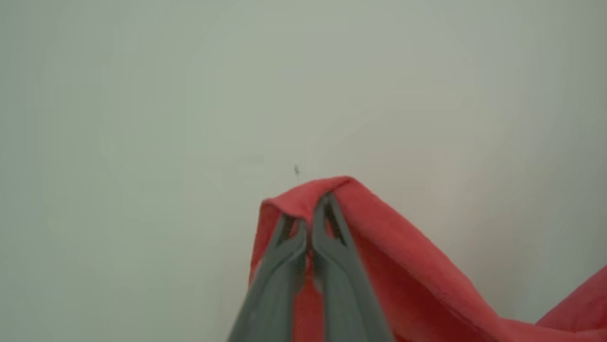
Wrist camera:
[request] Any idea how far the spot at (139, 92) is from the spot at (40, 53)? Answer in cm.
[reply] 5.6 cm
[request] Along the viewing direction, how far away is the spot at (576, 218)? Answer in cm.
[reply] About 42.5 cm.
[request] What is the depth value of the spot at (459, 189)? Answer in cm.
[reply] Approximately 32.5 cm.
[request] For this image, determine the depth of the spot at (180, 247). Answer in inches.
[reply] It's 9.0 in away.
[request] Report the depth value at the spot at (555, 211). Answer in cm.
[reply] Roughly 40.1 cm from the viewpoint.
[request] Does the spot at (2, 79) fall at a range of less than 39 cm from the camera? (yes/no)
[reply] Yes.
